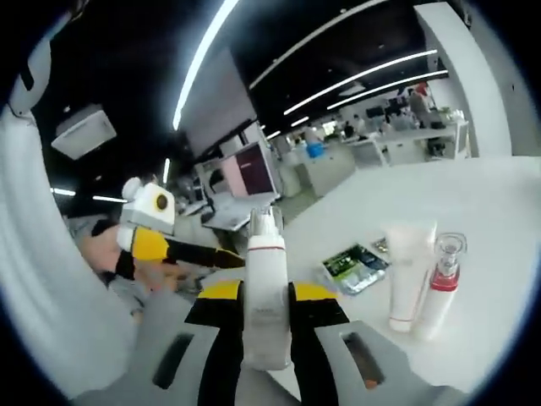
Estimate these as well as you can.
[INFO] the green tray @ [353, 266] to the white tube @ [408, 271] dist (cm): 24
[INFO] range offset the point at [289, 51] behind the white pump bottle @ [267, 288] (cm): 205
[INFO] camera range to the white tube @ [408, 271] (cm): 14
